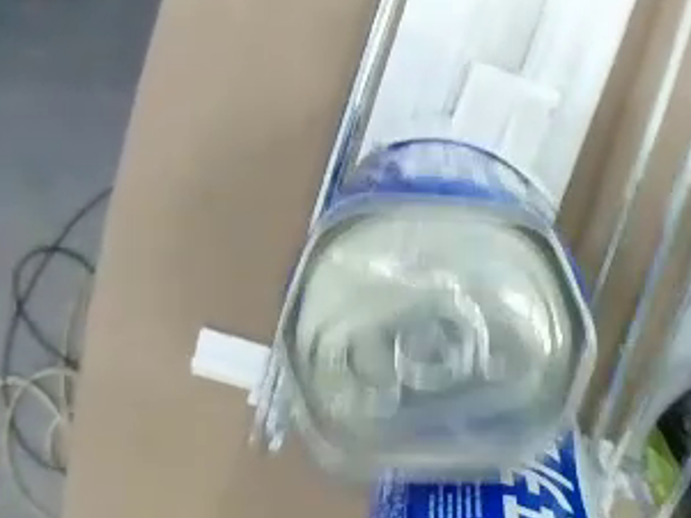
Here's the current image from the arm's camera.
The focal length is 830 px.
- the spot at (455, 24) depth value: 25cm
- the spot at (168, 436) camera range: 30cm
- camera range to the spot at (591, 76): 25cm
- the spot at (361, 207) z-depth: 13cm
